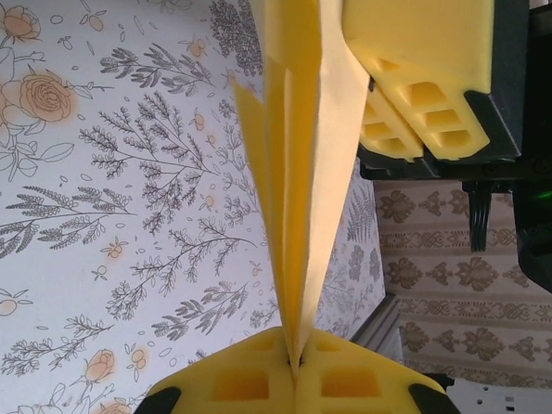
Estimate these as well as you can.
In this photo, does the folded paper at pixel column 298, row 175 lie less than 5 centimeters from the point the shot was taken from?

No

Checking: how far is the folded paper at pixel column 298, row 175 from the point at column 255, row 359?

It comes to 3.9 centimeters.

For this image, determine the depth of the point at column 54, row 342.

That's 20.1 centimeters.

What distance is there between the point at column 24, row 111 and the point at column 149, row 271?

approx 12.2 centimeters

